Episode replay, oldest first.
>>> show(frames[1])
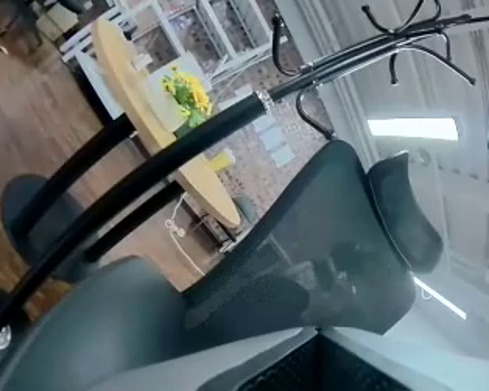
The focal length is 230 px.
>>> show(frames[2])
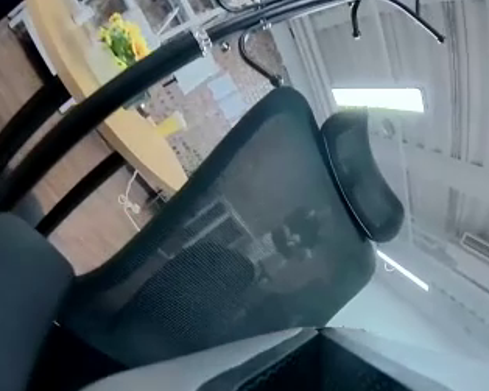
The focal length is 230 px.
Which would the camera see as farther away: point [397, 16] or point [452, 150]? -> point [452, 150]
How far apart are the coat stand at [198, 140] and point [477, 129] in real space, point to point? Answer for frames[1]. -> approximately 2.23 m
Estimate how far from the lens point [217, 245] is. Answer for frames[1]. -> approximately 2.63 m
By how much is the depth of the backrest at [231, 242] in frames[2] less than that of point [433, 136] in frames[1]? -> 1.01 m
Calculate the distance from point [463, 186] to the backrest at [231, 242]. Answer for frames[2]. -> approximately 2.32 m
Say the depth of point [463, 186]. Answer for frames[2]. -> approximately 1.55 m
